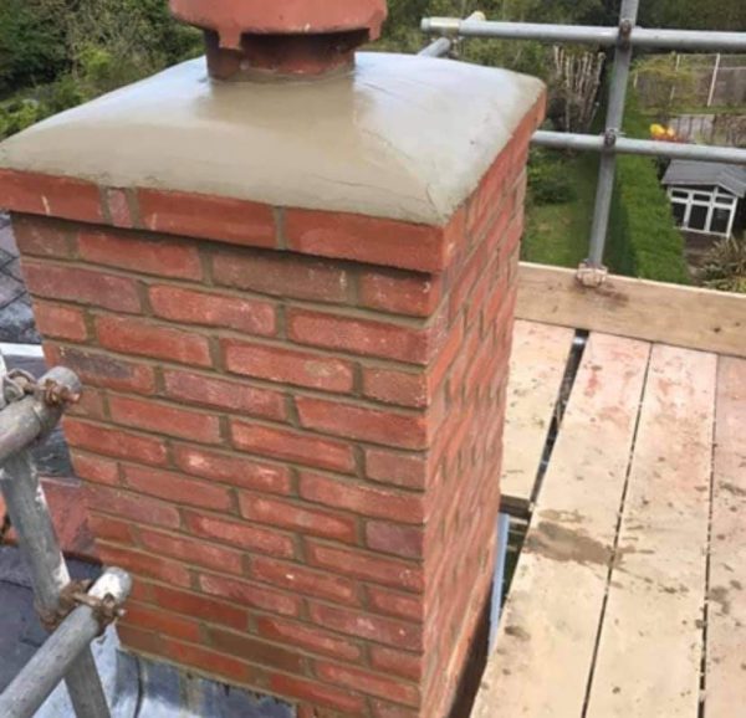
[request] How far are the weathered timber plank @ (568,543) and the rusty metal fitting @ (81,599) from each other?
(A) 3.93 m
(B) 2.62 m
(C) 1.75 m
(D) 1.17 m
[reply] D
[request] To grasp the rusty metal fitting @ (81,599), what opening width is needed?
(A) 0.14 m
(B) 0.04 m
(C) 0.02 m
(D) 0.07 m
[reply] D
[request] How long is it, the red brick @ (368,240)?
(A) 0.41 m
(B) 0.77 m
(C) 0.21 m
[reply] C
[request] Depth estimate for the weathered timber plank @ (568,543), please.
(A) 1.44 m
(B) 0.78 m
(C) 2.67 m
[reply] C
